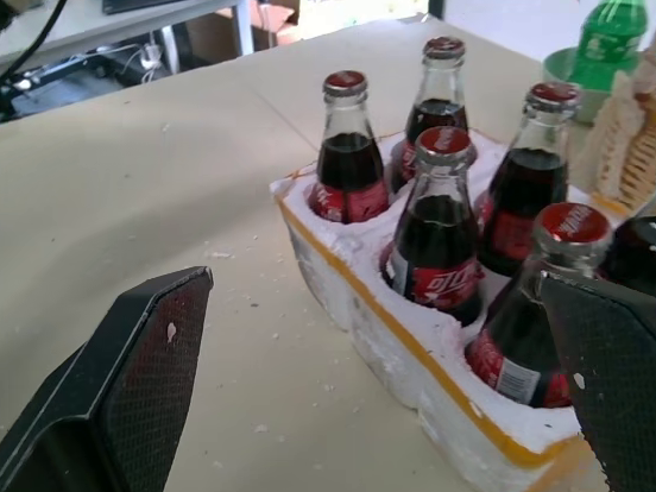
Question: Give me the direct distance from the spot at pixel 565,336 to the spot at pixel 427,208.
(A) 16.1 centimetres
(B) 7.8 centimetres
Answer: (A) 16.1 centimetres

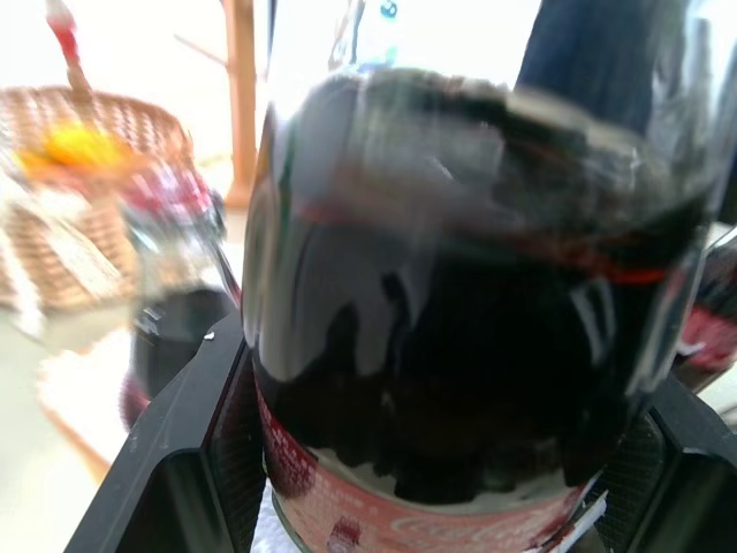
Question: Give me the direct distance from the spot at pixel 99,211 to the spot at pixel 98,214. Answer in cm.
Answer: 0.3 centimetres

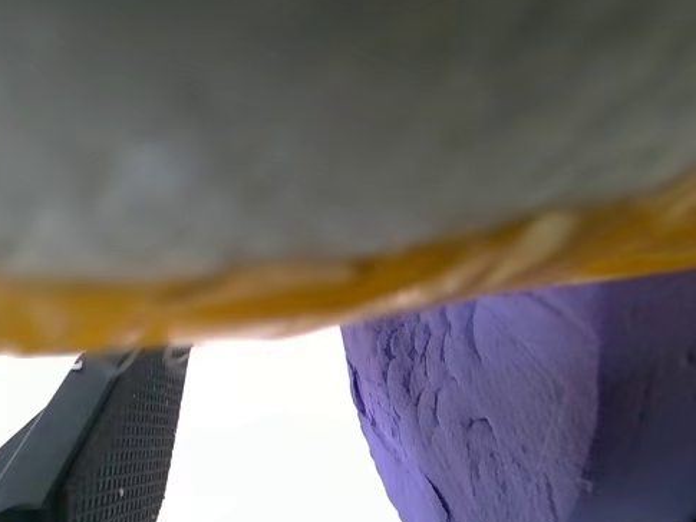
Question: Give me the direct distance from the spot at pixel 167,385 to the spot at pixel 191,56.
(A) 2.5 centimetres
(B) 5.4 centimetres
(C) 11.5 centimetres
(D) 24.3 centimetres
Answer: (B) 5.4 centimetres

